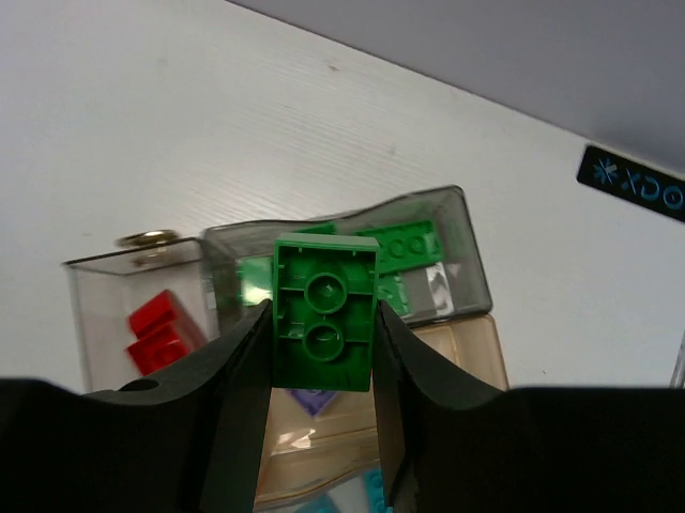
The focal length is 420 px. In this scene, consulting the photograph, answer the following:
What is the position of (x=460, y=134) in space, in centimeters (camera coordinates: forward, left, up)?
(32.6, -9.2, 10.1)

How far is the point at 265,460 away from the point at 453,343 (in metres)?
0.15

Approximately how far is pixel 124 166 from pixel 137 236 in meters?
0.09

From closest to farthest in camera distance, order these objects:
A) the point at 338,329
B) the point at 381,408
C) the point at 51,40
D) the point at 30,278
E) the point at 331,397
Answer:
1. the point at 381,408
2. the point at 338,329
3. the point at 331,397
4. the point at 30,278
5. the point at 51,40

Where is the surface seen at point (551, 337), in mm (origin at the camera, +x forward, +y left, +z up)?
(309, -155, -55)

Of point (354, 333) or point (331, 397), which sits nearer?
point (354, 333)

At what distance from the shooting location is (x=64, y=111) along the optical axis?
32.0 cm

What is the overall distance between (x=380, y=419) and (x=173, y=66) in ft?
1.07

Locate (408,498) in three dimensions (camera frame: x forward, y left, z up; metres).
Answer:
(0.076, -0.012, -0.043)

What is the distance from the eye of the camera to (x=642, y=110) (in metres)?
0.29

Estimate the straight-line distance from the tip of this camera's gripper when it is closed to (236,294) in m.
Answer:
0.14

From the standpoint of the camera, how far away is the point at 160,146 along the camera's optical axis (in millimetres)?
319

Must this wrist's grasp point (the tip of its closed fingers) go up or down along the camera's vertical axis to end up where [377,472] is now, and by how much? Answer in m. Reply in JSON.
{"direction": "down", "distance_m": 0.119}

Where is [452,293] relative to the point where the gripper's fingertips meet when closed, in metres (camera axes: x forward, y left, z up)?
(0.149, -0.084, -0.005)

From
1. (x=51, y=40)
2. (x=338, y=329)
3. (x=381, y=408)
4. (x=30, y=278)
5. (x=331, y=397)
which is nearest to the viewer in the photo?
(x=381, y=408)

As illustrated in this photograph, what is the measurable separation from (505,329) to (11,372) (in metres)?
0.36

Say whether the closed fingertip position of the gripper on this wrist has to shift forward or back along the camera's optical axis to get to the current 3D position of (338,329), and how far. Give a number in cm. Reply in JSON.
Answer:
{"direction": "back", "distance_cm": 2.2}

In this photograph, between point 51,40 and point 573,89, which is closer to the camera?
point 573,89

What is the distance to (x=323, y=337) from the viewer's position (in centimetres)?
13.3

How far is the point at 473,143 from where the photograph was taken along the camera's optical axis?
325 mm

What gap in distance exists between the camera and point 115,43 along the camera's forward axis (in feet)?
1.07

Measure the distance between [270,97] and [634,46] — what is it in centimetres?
24.2

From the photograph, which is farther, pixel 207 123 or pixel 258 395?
pixel 207 123

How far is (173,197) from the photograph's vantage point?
0.31 metres

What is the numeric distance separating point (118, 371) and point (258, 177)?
0.570ft

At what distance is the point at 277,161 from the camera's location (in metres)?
0.32

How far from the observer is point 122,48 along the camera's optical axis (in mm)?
327
